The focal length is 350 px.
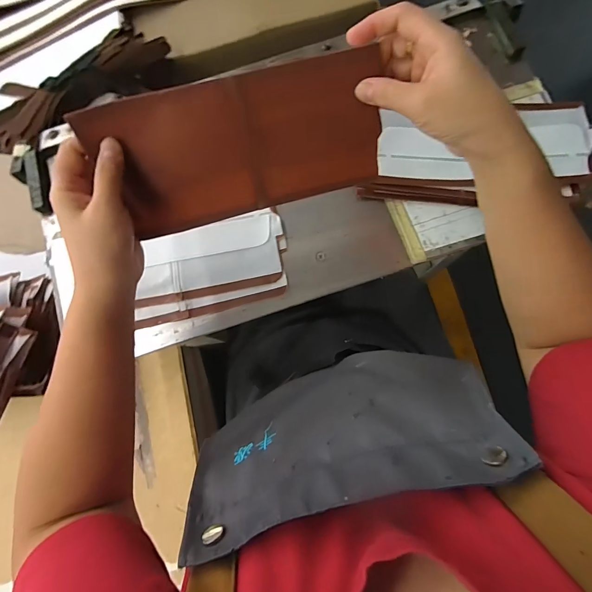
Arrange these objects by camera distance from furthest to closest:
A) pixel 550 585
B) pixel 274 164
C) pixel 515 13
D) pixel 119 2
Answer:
pixel 119 2
pixel 515 13
pixel 274 164
pixel 550 585

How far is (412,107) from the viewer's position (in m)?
0.243

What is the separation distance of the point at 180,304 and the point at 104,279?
0.134 metres

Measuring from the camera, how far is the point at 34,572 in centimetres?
23.2

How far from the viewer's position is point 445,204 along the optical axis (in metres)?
0.397

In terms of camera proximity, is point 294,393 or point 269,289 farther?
point 269,289

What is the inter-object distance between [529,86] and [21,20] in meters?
0.883

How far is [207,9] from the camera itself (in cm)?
65.1

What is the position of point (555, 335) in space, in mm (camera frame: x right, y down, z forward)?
(222, 34, 299)

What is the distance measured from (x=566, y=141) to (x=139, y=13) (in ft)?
2.447

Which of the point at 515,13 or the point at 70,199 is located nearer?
the point at 70,199

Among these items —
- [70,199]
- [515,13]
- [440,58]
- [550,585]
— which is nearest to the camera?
[550,585]

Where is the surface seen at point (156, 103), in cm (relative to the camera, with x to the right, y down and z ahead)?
(-10.1, -13.9, 25.2)

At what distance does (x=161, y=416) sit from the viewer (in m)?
0.504

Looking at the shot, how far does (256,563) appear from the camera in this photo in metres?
0.195

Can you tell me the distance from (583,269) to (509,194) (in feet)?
0.286

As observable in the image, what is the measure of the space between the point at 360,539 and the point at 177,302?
0.293 meters

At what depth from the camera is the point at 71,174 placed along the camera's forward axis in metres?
0.257

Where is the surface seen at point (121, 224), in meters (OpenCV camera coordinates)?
(-0.132, -0.054, 0.263)

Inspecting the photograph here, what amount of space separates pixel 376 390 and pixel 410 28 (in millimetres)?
258

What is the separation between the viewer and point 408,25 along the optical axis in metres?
0.236

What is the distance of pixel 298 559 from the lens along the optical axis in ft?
0.629

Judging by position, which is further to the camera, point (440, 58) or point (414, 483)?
point (440, 58)
